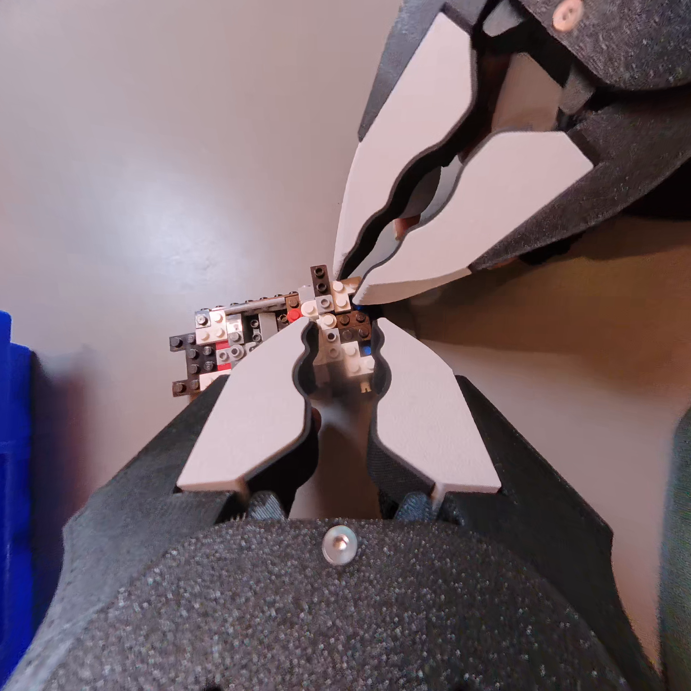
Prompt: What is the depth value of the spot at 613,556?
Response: 132mm

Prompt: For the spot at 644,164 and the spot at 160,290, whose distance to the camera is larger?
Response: the spot at 160,290

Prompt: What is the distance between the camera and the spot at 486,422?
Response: 78mm

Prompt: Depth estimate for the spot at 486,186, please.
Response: 94mm

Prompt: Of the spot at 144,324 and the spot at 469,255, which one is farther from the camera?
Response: the spot at 144,324

